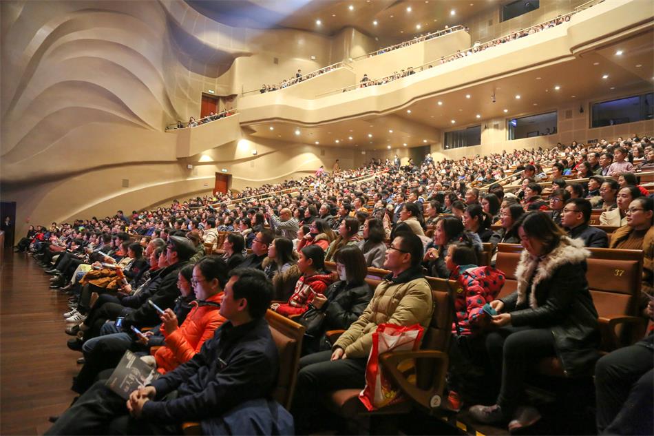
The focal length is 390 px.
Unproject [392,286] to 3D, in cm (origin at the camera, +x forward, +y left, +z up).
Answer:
(198, -33, -35)

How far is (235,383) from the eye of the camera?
1.36 meters

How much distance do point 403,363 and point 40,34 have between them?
14.6 metres

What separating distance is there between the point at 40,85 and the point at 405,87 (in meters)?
12.2

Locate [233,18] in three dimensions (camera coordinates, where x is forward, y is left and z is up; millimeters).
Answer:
(19344, 4673, 9967)

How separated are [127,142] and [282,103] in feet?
21.4

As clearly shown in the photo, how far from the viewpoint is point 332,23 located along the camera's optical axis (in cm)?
2030

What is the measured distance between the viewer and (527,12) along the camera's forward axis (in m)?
16.9

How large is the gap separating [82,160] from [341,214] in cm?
1240

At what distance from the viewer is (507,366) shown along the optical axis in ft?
5.71

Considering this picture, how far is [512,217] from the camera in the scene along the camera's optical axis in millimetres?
3150

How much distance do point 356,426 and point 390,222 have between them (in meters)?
3.76

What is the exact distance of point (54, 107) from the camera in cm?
1275

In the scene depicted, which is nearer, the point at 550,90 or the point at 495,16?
the point at 550,90

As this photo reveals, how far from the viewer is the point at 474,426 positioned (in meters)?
1.82

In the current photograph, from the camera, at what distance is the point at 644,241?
2.38 meters

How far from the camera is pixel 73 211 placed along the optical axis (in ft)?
46.9

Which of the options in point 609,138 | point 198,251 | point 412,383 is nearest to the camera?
point 412,383

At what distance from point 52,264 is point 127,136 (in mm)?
8375

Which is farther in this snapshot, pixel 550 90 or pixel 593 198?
pixel 550 90

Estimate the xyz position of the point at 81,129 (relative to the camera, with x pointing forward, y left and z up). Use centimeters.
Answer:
(1377, 875, 317)

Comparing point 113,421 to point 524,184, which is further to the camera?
point 524,184

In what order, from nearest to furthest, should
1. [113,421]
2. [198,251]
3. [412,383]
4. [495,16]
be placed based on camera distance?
1. [113,421]
2. [412,383]
3. [198,251]
4. [495,16]
